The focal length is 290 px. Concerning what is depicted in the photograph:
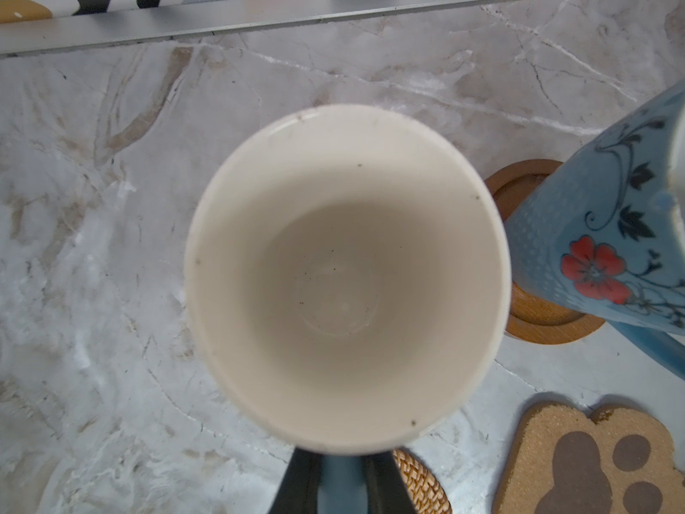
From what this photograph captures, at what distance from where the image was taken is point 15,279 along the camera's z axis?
0.553 ft

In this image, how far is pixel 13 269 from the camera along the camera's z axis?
0.554ft

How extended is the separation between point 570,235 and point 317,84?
16.2 centimetres

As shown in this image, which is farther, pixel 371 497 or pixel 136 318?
pixel 136 318

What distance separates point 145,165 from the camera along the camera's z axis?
0.587 ft

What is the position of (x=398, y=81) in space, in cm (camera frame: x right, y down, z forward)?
(3.6, -10.7, 19.2)

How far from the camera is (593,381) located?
0.178m

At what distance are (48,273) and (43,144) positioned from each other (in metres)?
0.075

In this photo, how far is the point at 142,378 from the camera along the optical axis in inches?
6.54

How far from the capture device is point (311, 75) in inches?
7.49

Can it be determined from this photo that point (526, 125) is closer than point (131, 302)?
No

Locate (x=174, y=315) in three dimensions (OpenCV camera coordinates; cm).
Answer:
(-10.1, 3.3, 17.1)

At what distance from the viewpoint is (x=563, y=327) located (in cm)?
17.0

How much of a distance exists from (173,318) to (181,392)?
0.041 metres

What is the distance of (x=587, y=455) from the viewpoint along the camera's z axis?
0.549ft

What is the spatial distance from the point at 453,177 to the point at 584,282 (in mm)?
69

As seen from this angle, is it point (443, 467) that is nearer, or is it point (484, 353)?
point (484, 353)
